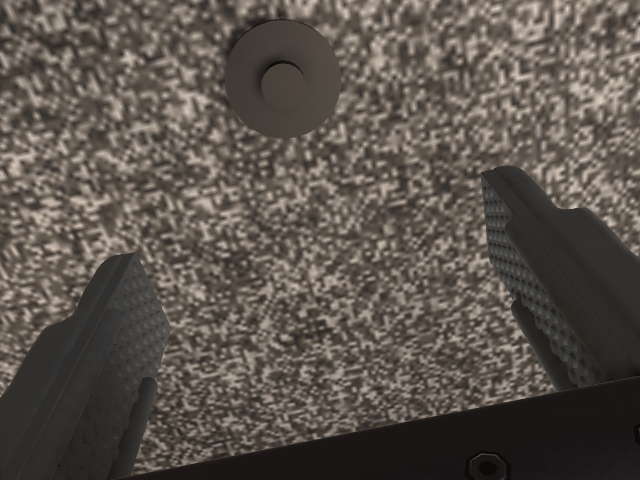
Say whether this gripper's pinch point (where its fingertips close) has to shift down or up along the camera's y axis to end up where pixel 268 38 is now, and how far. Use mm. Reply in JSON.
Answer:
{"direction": "up", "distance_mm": 121}

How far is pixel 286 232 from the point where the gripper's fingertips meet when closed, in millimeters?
234

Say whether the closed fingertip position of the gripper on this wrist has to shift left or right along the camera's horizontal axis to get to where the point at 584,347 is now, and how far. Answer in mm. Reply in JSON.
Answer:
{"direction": "right", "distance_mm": 44}

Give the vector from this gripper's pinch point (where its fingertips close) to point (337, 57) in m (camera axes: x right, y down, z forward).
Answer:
(0.012, -0.115, 0.178)

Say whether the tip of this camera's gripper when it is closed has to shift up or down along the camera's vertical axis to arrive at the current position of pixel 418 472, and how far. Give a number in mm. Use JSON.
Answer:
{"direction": "down", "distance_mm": 21}

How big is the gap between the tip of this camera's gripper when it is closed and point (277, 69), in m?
0.192

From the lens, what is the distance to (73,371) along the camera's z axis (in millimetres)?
109

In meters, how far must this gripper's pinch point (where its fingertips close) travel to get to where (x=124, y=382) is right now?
0.059

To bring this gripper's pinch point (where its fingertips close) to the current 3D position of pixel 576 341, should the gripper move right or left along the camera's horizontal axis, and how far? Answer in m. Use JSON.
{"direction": "right", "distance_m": 0.048}

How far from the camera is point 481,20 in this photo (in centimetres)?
32.7

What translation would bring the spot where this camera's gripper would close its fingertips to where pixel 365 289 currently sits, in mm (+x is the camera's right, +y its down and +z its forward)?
(36, 33, 261)

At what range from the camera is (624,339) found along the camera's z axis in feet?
0.269

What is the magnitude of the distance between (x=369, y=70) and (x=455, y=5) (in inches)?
2.43

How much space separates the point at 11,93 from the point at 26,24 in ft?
0.141

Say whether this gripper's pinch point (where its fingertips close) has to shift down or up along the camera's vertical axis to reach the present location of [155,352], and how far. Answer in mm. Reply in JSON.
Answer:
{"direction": "down", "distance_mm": 26}

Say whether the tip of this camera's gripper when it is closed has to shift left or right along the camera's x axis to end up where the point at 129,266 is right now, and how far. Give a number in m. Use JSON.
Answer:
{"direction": "left", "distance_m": 0.049}

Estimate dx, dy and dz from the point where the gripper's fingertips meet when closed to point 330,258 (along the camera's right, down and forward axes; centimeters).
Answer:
(0.9, 0.9, 24.6)

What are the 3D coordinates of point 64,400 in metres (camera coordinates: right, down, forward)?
(-0.048, 0.030, 0.102)

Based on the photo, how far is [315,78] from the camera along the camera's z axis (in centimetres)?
32.8

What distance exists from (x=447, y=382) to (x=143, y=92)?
332 mm
